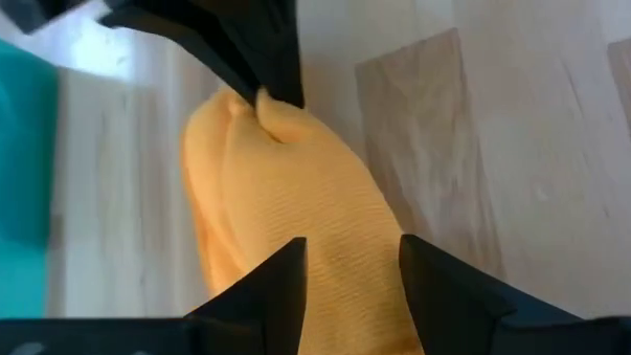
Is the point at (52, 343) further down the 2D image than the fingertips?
Yes.
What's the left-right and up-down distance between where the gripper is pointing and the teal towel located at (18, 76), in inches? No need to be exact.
10 inches left; 2 inches up.
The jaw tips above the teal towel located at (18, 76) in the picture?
No.
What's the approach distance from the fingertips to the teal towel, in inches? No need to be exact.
8 inches.
